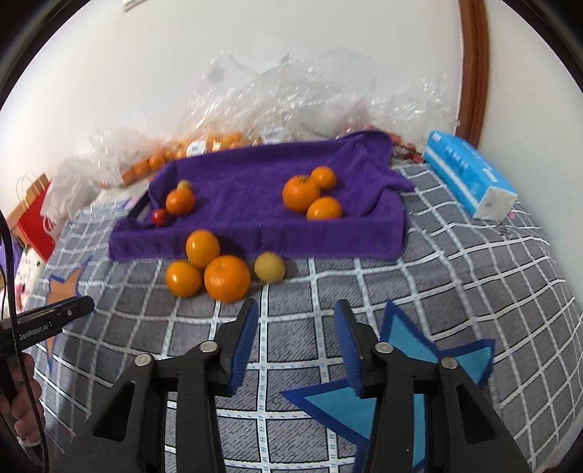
The point at (459, 242) has a depth from the camera of 19 centimeters.
The point at (294, 439) has a depth from the camera of 10 centimeters.
The point at (389, 276) has a depth from the camera of 18 centimeters.
The point at (206, 350) has a depth from the camera of 7 centimeters.
The point at (359, 405) has a depth from the camera of 11 centimeters.
